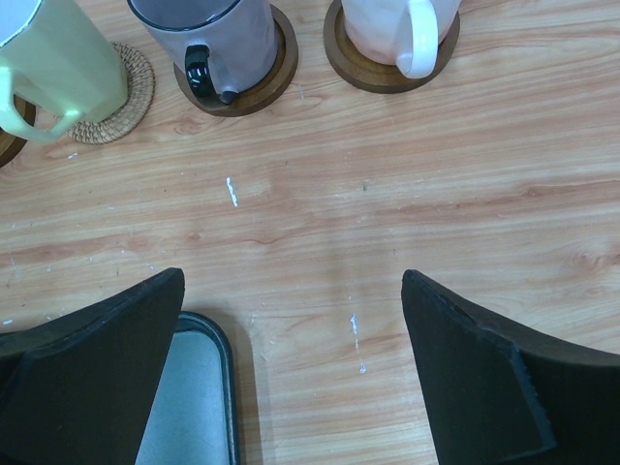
Give the depth of the dark coaster at (266, 83) relative to the camera.
0.312 meters
Do I correct left or right to get aligned with the dark coaster at (266, 83)?
Left
